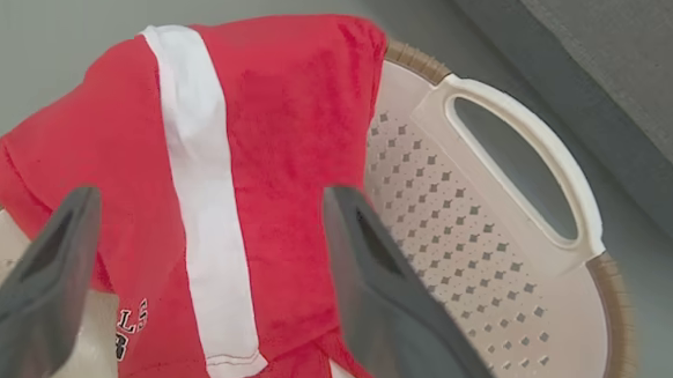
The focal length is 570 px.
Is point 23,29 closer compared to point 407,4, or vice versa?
point 23,29

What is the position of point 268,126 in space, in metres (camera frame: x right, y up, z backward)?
(-0.037, 0.034, -0.306)

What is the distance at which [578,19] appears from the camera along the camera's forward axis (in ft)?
1.302

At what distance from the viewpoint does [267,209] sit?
32.8cm

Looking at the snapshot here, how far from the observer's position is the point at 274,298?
0.342 metres

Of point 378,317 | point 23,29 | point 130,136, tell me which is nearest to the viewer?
point 378,317

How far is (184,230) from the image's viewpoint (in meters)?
0.311

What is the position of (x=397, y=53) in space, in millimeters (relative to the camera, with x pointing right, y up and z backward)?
(33, 76, -326)

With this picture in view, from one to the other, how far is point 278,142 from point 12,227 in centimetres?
14.8

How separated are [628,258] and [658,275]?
27 millimetres

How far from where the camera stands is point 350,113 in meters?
0.323

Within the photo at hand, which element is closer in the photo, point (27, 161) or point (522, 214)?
point (27, 161)

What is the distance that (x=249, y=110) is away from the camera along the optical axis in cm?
29.5

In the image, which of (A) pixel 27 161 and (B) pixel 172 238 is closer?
(A) pixel 27 161

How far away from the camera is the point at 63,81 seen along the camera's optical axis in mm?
407

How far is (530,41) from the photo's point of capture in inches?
17.41

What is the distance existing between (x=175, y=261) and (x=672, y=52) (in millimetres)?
312

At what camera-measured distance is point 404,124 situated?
354mm

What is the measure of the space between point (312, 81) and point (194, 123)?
6.8cm

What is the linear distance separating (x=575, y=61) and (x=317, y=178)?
20.7cm

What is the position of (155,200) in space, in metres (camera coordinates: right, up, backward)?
(-0.092, -0.006, -0.275)

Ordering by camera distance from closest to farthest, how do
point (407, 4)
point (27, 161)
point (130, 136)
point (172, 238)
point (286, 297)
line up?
point (27, 161), point (130, 136), point (172, 238), point (286, 297), point (407, 4)

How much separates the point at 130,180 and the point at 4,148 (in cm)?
6.1
